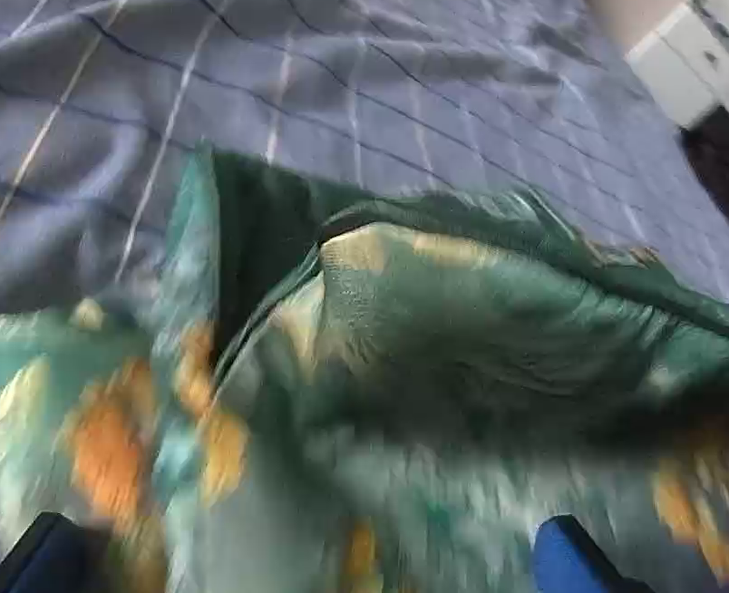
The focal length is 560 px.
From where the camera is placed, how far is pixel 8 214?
0.508ft

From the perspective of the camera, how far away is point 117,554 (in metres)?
0.104

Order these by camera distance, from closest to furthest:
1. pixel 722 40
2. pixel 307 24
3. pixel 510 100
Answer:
1. pixel 307 24
2. pixel 510 100
3. pixel 722 40

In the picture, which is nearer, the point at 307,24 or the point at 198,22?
the point at 198,22

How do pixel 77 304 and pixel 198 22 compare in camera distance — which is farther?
pixel 198 22

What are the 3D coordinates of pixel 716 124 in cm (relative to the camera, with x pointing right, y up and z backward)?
(139.1, 70.9, -182.1)

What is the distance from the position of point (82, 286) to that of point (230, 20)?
0.628ft

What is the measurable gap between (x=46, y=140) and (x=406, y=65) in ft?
0.902

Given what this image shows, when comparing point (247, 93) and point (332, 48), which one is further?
point (332, 48)

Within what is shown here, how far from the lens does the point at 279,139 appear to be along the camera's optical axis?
0.868 ft

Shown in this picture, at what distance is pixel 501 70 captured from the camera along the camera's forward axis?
1.688 ft

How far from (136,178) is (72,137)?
0.100 feet

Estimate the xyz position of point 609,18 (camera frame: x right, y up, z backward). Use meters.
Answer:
(0.834, 0.947, -1.593)

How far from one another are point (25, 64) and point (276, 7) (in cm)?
17.4

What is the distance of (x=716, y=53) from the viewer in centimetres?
142.1

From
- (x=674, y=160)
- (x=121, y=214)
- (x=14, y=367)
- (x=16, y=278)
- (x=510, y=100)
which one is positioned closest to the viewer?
(x=14, y=367)

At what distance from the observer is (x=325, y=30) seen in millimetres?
339

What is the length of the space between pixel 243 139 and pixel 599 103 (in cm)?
57.1

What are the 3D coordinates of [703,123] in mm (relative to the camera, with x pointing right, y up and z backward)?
(1358, 721, -1875)

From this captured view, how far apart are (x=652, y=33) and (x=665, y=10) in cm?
9.7

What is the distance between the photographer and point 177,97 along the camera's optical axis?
0.234 metres

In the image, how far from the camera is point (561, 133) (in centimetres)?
50.8

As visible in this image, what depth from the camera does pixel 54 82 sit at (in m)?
0.191
